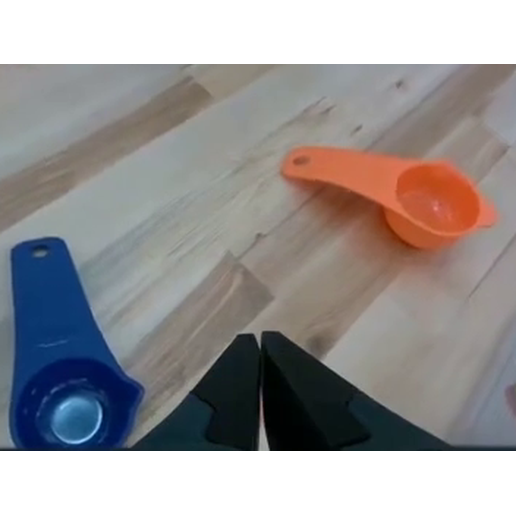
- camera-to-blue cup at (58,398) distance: 21.4 cm
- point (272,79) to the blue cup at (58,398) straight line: 28.1 cm
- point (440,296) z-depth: 32.2 cm
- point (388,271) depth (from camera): 31.9 cm
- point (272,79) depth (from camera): 37.5 cm
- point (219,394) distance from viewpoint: 7.2 cm
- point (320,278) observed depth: 30.1 cm
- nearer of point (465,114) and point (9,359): Point (9,359)
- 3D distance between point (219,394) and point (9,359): 19.4 cm
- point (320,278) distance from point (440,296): 8.4 cm
